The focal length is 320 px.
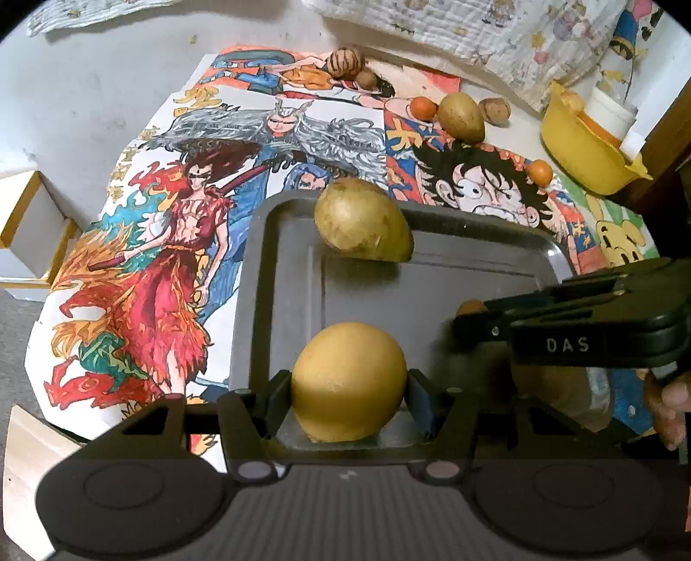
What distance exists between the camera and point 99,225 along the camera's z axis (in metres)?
0.20

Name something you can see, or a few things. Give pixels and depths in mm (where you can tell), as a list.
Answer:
- yellow plastic bowl (579,151): 337 mm
- white cup (610,108)
- round yellow-brown fruit (349,380): 130 mm
- large oval greenish-brown fruit (360,220): 200 mm
- colourful cartoon-print mat (164,268): 204 mm
- grey metal baking tray (255,302): 191 mm

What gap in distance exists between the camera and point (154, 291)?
195 millimetres

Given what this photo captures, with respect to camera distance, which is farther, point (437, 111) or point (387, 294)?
point (437, 111)

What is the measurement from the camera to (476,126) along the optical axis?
321mm

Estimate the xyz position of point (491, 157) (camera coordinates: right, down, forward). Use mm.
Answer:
(181, -180, 350)

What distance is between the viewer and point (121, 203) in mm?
212

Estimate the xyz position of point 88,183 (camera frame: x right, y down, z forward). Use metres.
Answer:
(-0.678, -0.302, 0.585)

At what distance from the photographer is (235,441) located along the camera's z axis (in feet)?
0.23

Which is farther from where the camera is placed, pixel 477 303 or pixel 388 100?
pixel 388 100

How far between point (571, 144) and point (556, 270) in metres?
0.23

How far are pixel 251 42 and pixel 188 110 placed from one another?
21.8 centimetres

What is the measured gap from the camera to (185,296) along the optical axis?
0.20 meters

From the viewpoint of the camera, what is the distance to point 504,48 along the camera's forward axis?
32.8 cm

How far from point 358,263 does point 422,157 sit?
16.7 centimetres

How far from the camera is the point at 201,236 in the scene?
0.22 meters

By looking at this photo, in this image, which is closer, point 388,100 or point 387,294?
point 387,294

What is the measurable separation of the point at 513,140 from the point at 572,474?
1.625 feet
